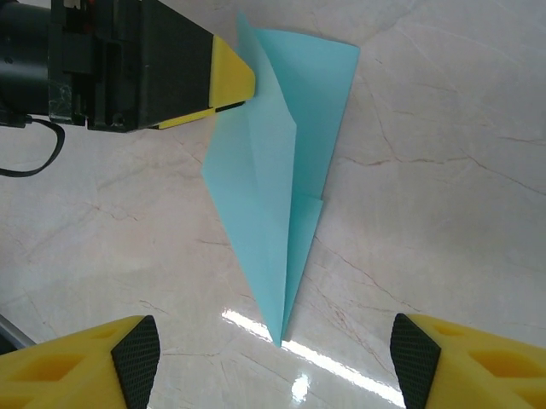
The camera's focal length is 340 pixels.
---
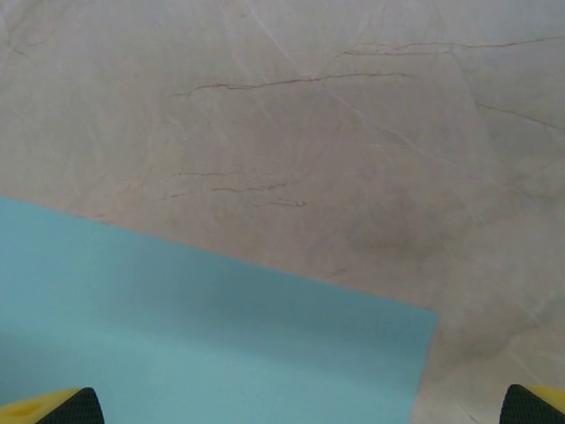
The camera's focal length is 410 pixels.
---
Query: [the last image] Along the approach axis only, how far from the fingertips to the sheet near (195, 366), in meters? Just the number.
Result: 0.034
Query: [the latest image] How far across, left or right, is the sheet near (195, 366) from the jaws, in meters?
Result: 0.033 left
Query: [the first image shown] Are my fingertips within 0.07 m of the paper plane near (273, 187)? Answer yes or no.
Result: No
